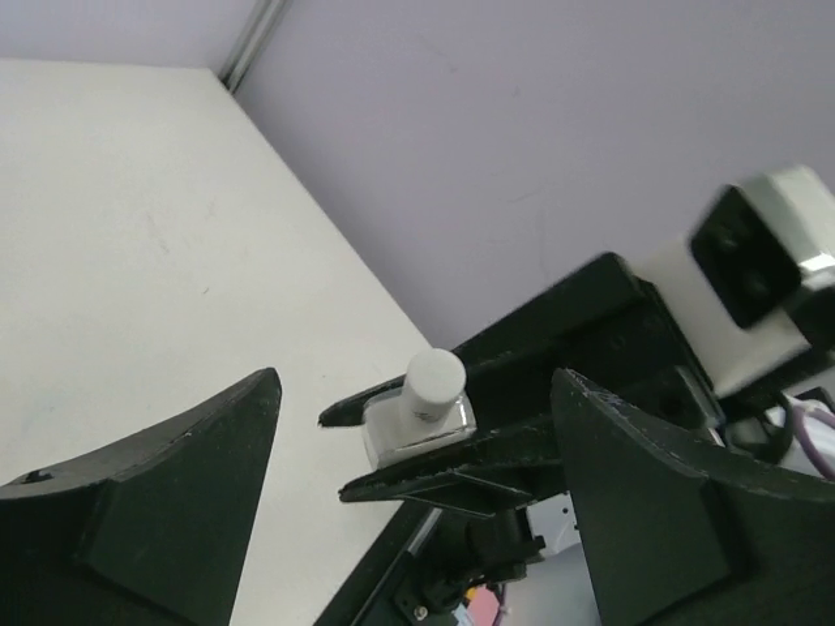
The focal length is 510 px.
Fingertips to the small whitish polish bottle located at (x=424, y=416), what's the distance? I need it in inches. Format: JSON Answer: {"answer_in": 0.4}
